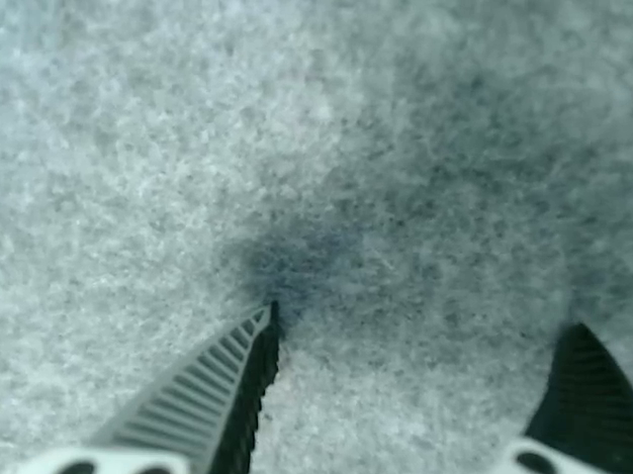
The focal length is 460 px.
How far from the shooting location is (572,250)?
0.117m

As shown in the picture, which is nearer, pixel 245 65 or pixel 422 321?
pixel 245 65

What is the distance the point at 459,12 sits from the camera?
3.90 inches

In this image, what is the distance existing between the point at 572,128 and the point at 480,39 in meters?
0.030

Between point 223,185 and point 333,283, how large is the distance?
39mm

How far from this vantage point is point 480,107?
10.6 cm

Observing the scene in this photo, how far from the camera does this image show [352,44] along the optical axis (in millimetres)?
103

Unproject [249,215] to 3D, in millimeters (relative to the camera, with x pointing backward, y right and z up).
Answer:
(-119, -18, 6)

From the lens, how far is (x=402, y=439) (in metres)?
0.142

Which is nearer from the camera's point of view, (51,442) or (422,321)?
(422,321)

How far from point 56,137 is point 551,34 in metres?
0.118

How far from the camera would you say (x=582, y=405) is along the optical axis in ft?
0.285

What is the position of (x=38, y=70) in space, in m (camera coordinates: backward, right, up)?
(-0.108, -0.066, 0.039)

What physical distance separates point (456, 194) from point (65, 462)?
97 mm

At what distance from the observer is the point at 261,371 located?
0.354ft

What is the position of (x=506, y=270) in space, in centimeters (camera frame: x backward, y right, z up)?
(-12.0, 5.0, -0.9)

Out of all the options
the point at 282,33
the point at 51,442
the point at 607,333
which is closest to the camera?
the point at 282,33

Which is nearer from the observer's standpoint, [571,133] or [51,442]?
[571,133]

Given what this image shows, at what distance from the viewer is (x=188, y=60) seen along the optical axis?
4.16 inches

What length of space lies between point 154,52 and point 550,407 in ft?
0.370

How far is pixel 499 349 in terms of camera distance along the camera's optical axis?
129 mm

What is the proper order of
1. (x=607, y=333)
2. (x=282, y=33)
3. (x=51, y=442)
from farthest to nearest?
(x=51, y=442), (x=607, y=333), (x=282, y=33)
